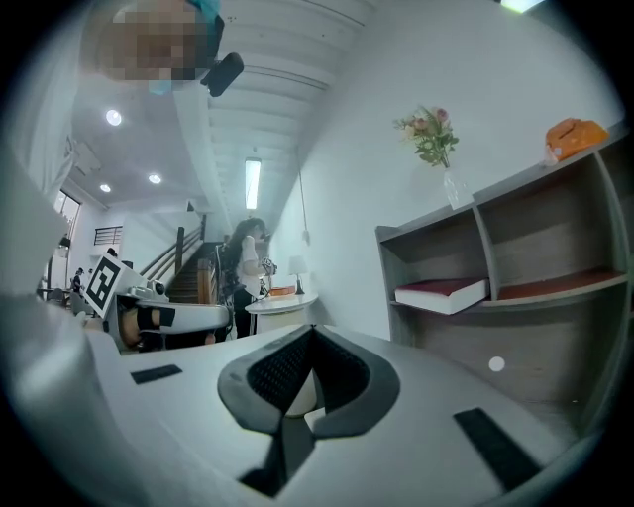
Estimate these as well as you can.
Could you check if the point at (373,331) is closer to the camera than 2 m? yes
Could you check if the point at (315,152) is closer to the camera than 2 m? yes
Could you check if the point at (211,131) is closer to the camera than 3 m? yes
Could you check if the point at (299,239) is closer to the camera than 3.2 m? yes
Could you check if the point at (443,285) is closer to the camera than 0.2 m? no
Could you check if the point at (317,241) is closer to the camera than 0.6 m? no
